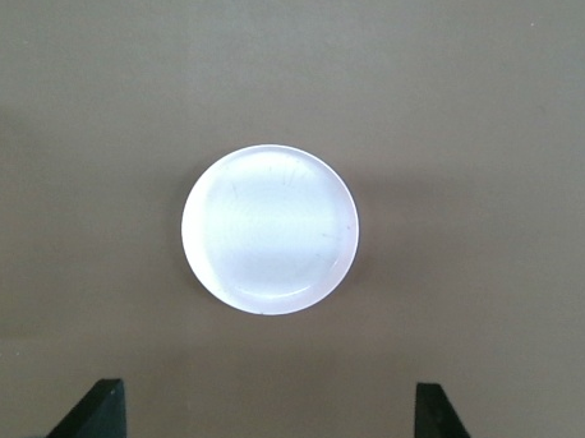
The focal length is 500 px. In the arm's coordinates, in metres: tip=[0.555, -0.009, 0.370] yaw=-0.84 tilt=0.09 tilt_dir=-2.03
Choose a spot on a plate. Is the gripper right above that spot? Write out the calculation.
Plate: at (271, 215)
Where the gripper would land: (281, 201)
Offset right in the image ≈ -0.011 m
Offset up in the image ≈ -0.015 m
Image right, in the arm's axes = (cos(yaw), sin(yaw)) = (cos(-0.84), sin(-0.84)) = (0.667, -0.745)
Image up, in the arm's axes = (-sin(yaw), cos(yaw)) = (0.745, 0.667)
Move = offset right × image right + offset up × image up = -0.011 × (0.667, -0.745) + (-0.015) × (0.745, 0.667) = (-0.019, -0.002) m
Target = tip + move = (0.555, -0.009) + (-0.019, -0.002) = (0.536, -0.011) m
Distance to move = √((-0.019)² + (-0.002)²) = 0.019 m
Lined up (within 0.02 m)? 0.019 < 0.02, so yes
